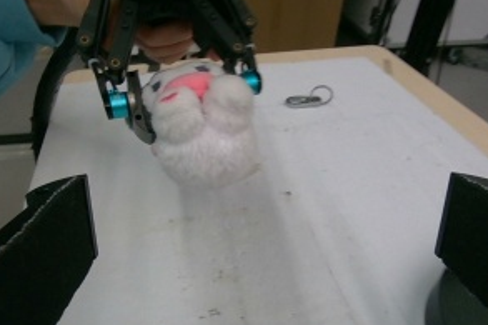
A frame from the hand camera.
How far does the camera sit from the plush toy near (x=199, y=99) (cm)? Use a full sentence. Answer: The distance between the lens and the plush toy near (x=199, y=99) is 16.1 cm.
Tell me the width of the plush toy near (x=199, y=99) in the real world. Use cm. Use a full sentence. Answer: Side to side, the width of the plush toy near (x=199, y=99) is about 4.2 cm.
